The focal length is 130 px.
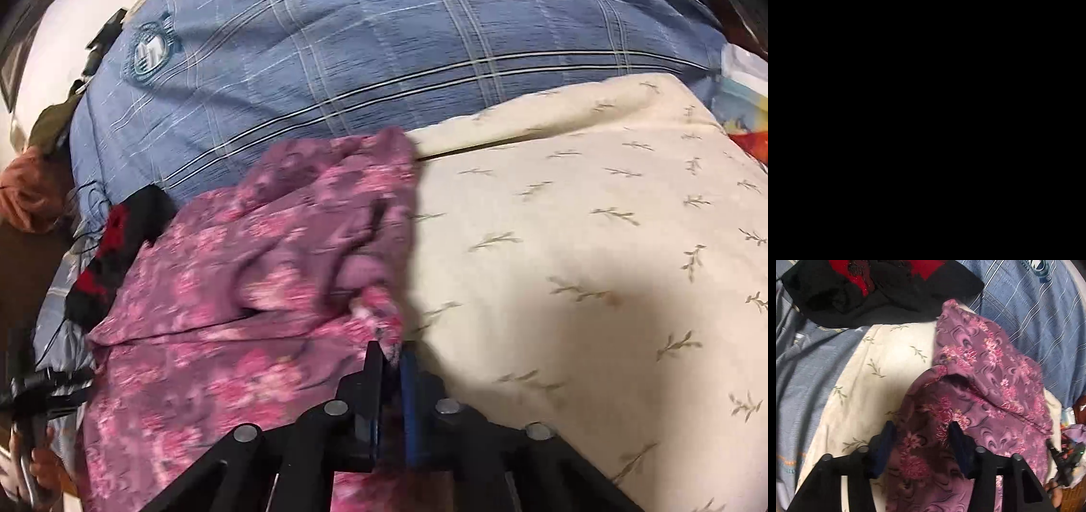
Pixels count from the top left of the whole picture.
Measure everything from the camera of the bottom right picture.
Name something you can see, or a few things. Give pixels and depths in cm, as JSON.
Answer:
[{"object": "cream leaf-print cushion", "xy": [885, 361], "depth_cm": 14.3}]

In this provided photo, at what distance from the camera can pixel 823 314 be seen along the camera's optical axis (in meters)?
0.121

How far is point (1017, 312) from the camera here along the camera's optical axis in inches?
10.22

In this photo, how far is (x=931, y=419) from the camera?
0.127m

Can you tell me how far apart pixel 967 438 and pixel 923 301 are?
0.740 feet

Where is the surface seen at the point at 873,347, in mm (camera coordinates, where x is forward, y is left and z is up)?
(143, 68, 47)

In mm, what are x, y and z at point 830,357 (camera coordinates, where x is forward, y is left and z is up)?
(127, 125, 37)

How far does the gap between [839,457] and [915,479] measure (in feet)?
0.252

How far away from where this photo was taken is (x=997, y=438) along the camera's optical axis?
0.160 meters

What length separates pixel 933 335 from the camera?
0.626 feet

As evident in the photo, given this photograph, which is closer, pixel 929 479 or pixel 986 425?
pixel 929 479

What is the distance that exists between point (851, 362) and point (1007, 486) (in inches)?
7.11

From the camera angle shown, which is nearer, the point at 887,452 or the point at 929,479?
the point at 887,452

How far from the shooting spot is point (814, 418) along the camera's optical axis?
9.7cm

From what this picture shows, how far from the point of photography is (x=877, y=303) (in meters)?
0.169

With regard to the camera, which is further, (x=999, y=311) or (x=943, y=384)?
(x=999, y=311)

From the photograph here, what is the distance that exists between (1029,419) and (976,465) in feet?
0.749

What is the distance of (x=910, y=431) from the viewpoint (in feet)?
0.393
